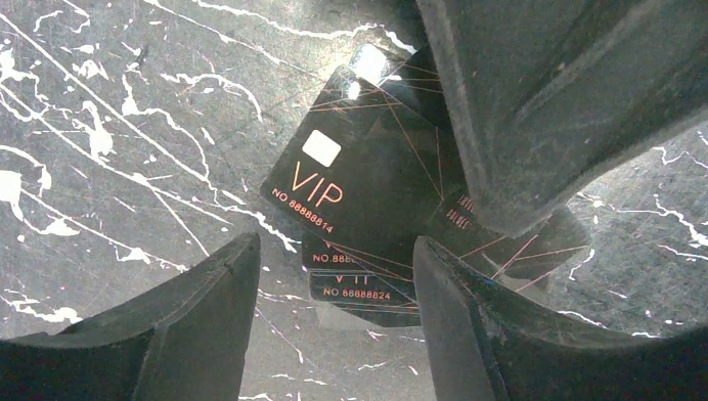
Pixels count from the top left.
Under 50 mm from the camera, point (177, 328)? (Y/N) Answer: N.
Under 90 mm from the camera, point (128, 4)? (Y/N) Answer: N.
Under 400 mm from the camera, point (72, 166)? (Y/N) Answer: Y.
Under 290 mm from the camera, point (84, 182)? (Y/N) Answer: Y.
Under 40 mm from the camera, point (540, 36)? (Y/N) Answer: N.
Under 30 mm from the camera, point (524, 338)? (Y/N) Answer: N.
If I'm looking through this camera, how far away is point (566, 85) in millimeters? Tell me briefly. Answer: Roughly 80 mm.
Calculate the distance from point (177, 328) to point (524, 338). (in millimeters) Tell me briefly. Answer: Just about 57 mm.
